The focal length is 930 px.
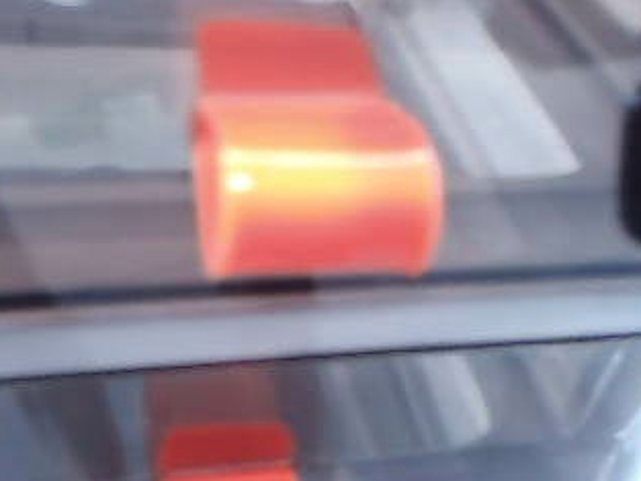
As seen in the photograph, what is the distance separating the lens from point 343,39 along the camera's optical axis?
72 mm

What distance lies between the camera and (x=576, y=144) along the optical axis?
3.28 inches

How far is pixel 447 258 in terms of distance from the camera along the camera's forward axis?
0.291ft

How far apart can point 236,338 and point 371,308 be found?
0.52 inches

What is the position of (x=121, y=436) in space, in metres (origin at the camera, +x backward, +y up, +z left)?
(-0.094, -0.020, 0.020)

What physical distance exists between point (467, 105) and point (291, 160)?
0.073 ft

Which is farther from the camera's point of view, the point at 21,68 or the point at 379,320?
the point at 379,320

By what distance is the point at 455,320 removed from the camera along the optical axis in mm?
92

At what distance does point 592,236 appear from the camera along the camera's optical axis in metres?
0.090

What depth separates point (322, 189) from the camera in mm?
63

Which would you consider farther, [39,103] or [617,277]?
[617,277]

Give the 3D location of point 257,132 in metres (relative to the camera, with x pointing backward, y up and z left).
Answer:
(-0.064, 0.008, 0.004)

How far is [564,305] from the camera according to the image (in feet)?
0.309

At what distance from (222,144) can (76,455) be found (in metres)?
0.046

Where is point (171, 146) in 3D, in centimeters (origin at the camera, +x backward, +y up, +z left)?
(-7.4, 0.8, 1.2)

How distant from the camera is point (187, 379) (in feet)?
0.299

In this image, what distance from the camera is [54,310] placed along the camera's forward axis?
3.20 inches

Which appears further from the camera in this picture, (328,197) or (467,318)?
(467,318)

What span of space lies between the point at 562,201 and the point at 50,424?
2.10 inches
